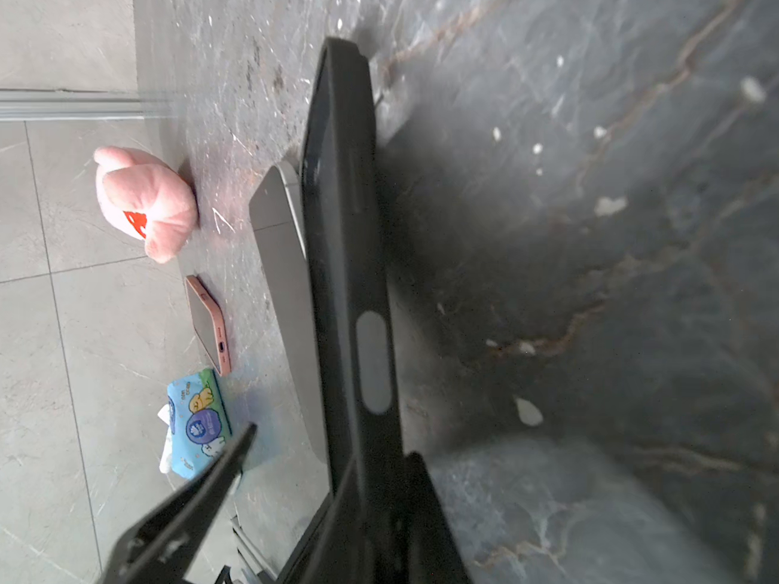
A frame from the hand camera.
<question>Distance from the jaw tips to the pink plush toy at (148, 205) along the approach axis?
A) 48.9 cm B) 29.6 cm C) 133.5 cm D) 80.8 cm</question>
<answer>B</answer>
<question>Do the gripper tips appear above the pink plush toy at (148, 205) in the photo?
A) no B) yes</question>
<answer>A</answer>
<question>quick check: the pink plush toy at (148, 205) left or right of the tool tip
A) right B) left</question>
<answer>B</answer>
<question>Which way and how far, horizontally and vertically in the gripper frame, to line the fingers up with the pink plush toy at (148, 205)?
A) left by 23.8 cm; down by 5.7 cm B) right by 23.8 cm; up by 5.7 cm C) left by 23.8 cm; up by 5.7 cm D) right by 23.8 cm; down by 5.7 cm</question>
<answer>A</answer>
